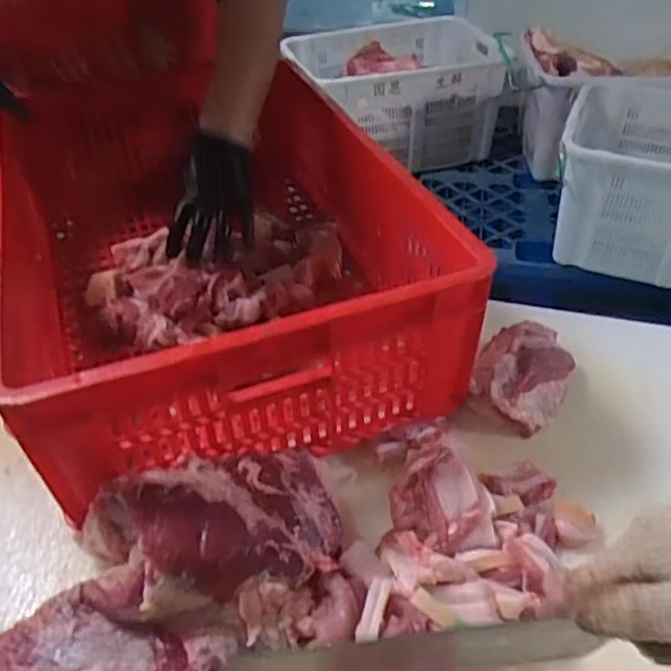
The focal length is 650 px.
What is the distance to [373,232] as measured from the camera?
753mm

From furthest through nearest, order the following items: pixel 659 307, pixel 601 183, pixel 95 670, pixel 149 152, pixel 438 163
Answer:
pixel 438 163 > pixel 659 307 > pixel 601 183 > pixel 149 152 > pixel 95 670

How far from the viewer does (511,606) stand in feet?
1.53

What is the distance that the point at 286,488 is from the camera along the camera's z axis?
0.54 metres

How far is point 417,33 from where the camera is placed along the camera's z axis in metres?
2.34

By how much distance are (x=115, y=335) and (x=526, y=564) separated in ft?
1.67

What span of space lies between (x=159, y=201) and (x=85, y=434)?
62.0 centimetres

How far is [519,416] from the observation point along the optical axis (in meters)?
0.63

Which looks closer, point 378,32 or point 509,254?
point 509,254

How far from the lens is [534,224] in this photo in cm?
198.8

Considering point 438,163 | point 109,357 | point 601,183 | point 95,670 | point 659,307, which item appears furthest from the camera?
point 438,163

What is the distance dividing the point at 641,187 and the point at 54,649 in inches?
60.87

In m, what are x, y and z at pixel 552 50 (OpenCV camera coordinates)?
(0.690, -0.904, 2.050)

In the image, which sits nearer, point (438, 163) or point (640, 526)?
point (640, 526)

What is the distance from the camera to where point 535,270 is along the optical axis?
184.2 centimetres

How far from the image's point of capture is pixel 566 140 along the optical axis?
1.59 meters

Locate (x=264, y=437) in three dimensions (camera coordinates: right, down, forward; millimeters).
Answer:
(-64, 92, 583)

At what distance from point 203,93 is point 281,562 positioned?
76.3 cm

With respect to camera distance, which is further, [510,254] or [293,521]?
[510,254]

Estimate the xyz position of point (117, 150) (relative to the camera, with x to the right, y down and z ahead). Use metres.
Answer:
(-0.320, -0.272, 0.974)

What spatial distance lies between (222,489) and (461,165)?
195.5cm

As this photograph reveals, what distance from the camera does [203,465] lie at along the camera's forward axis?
0.55 meters

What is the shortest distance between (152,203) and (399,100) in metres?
1.29
